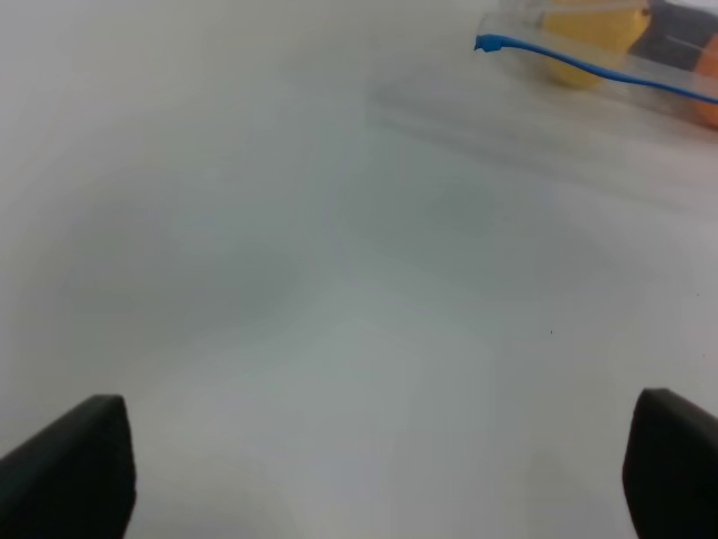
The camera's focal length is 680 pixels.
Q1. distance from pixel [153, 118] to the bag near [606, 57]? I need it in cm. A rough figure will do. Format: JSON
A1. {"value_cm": 31}

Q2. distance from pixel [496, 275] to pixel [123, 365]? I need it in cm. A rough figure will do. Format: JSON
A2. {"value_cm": 21}

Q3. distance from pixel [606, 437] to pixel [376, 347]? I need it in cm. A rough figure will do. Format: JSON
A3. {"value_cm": 12}

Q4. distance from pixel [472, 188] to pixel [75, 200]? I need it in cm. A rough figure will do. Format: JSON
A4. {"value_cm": 25}

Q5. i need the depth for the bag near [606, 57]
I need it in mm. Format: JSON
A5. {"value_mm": 470}

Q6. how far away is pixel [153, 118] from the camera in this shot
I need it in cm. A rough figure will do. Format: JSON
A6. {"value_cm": 47}

